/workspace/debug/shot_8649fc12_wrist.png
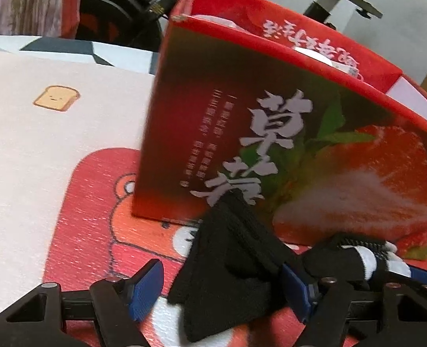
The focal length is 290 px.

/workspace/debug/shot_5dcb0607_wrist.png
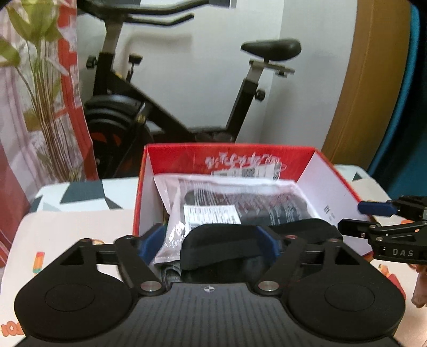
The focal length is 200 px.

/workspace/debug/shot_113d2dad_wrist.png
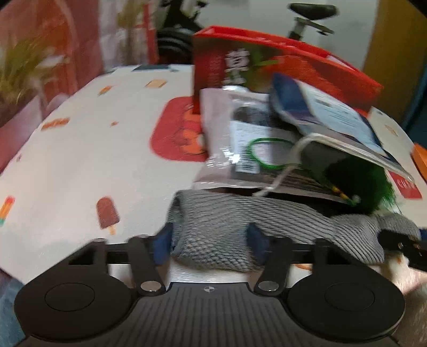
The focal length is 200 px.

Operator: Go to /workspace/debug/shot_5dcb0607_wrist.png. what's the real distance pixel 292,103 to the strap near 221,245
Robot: 34.2 inches.
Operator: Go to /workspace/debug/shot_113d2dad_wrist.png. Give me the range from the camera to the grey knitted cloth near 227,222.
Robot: 5.5 inches.
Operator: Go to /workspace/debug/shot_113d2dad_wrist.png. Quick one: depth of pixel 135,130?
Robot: 10.4 inches.
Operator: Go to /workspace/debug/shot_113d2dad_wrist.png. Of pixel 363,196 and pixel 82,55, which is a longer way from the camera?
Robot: Pixel 82,55.
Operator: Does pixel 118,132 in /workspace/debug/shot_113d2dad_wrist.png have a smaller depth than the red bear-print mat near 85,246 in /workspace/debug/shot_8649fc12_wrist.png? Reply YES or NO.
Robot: NO.
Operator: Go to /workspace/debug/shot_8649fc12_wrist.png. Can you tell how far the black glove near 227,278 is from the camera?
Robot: 5.8 inches.
